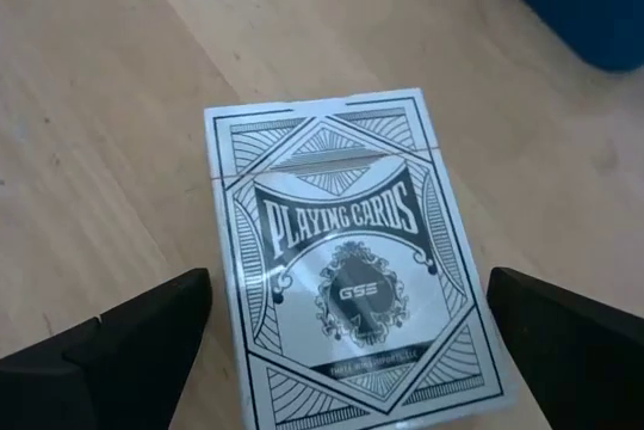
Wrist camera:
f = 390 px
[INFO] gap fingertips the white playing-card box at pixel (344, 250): 1.8 centimeters.
